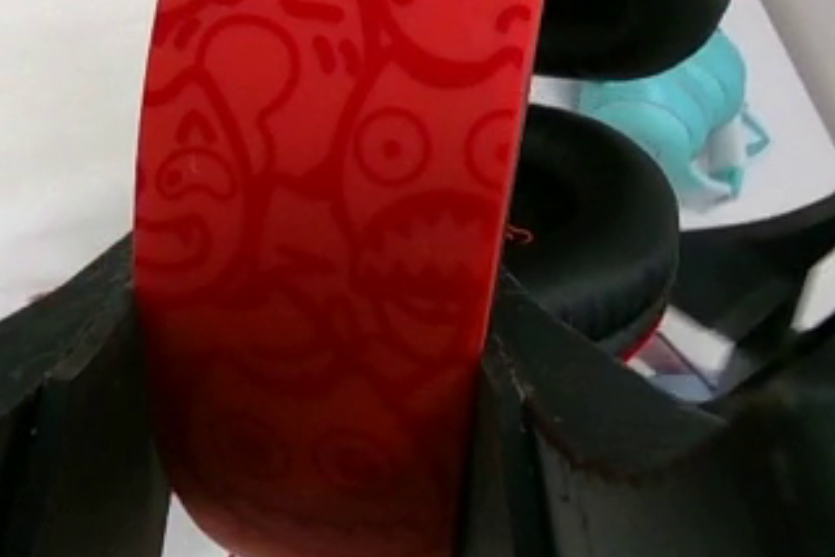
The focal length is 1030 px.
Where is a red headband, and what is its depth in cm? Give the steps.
Position in the image: (339, 68)
Edges: (158, 21), (526, 89)
Size in pixels = √((526 - 158)² + (89 - 21)²) = 374 px
Real size ≈ 3.7 cm
Distance = focal length × real size / size in pixels = 1030 × 3.7 / 374 = 10.2 cm
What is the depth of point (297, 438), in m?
0.11
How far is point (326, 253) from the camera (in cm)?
10.0
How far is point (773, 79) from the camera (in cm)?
82.9
